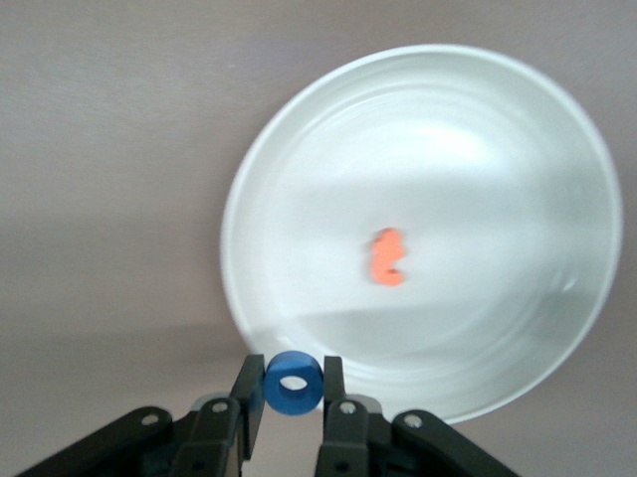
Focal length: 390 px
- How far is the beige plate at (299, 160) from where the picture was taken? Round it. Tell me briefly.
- Approximately 0.20 meters.
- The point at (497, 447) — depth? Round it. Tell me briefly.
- Estimated at 0.25 meters.
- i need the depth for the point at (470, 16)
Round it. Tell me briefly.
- Roughly 0.19 meters from the viewpoint.
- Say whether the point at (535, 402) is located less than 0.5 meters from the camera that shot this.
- yes
